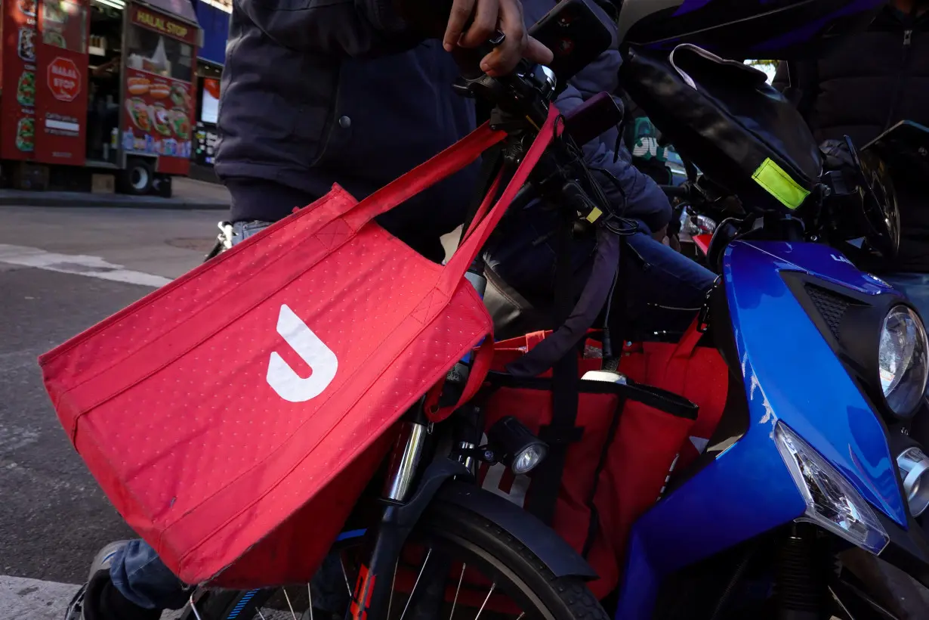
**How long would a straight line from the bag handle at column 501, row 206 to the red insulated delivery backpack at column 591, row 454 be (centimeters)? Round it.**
Straight line: 34 cm.

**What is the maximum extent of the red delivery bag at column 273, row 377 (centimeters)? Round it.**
It's 62 cm long.

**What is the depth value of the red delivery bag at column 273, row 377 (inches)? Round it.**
I'd say 46 in.

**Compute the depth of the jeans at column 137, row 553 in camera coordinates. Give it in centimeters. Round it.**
About 140 cm from the camera.

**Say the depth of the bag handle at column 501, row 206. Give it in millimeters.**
The depth is 1194 mm.

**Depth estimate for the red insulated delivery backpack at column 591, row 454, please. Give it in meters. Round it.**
Roughly 1.33 m from the viewpoint.

